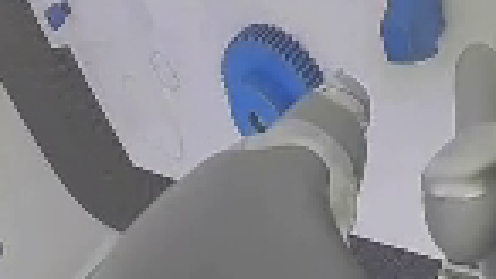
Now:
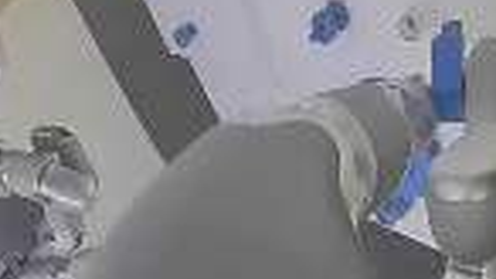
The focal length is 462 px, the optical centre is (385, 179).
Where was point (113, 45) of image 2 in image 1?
[2, 52]
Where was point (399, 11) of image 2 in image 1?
out of view
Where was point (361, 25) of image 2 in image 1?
out of view
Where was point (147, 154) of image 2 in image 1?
[56, 184]
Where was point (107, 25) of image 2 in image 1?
out of view
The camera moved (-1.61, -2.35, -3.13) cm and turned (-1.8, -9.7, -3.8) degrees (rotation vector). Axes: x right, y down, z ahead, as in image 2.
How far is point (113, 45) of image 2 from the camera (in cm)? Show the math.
Match in image 1: (2, 52)
Lens distortion: too large to triangulate
Estimated depth ≈ 50.6 cm
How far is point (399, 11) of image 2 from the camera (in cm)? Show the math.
Match in image 1: out of view, so can't triangulate
Estimated depth ≈ 19.0 cm
